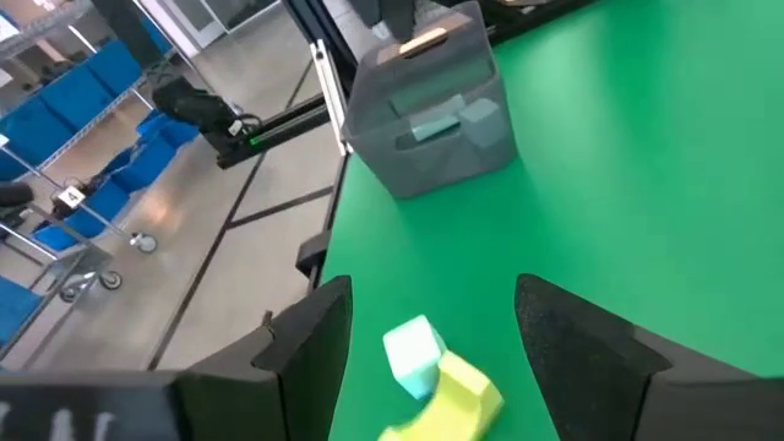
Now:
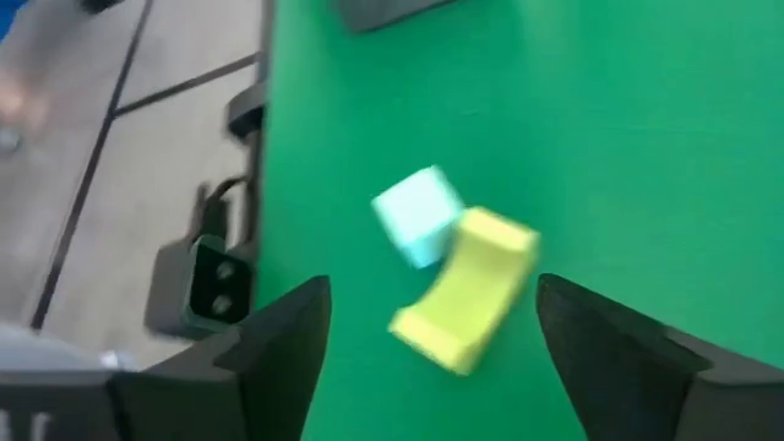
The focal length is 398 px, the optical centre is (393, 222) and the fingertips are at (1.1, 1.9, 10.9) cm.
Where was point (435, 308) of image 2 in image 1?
[416, 435]
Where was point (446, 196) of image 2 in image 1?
[435, 339]
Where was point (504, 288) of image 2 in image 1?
[472, 428]
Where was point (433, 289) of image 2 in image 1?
[418, 416]
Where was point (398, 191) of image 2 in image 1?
[399, 332]
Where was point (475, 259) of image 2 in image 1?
[452, 397]
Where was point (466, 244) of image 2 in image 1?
[443, 383]
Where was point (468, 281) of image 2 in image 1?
[445, 415]
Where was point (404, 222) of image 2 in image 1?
[401, 356]
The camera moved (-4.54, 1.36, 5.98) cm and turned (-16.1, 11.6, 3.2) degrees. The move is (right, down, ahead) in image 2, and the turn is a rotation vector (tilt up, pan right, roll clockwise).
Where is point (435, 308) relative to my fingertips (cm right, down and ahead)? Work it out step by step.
Match in image 1: (416, 435)
Lens distortion: small
With the camera's turn undone = (416, 435) rotated by (16.1, -11.6, -3.2) degrees = (344, 308)
Shift in x = 344 − 435 = -91 px
Pixels from centre = 344 − 393 = -49 px
Depth = (focal length × move right − pixels from centre × move ahead) / shift = (398 × (-4.54) − (-49) × 5.98) / (-91) = (-1806.92 − (-293.02)) / (-91) = -1513.9 / (-91) = 16.6 cm
Right of the camera = (x − centre x) × depth / focal length = (435 − 393) × 16.6 / 398 = 1.8 cm
Down from the camera = (y − centre y) × depth / focal length = (308 − 222) × 16.6 / 398 = 3.6 cm
Offset = (right, down, depth) − fingertips = (1.8, 3.6, 16.6) − (1.1, 1.9, 10.9) = (0.7, 1.7, 5.7) cm
Would the fingertips close on that exact spot? no
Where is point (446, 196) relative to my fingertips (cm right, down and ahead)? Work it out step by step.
Match in image 1: (435, 339)
Lens distortion: small
With the camera's turn undone = (435, 339) rotated by (16.1, -11.6, -3.2) degrees = (357, 223)
Shift in x = 357 − 446 = -89 px
Pixels from centre = 357 − 393 = -36 px
Depth = (focal length × move right − pixels from centre × move ahead) / shift = (398 × (-4.54) − (-36) × 5.98) / (-89) = (-1806.92 − (-215.28)) / (-89) = -1591.64 / (-89) = 17.9 cm
Right of the camera = (x − centre x) × depth / focal length = (446 − 393) × 17.9 / 398 = 2.4 cm
Down from the camera = (y − centre y) × depth / focal length = (196 − 222) × 17.9 / 398 = -1.2 cm
Offset = (right, down, depth) − fingertips = (2.4, -1.2, 17.9) − (1.1, 1.9, 10.9) = (1.3, -3.1, 7.0) cm
Would the fingertips close on that exact spot? no
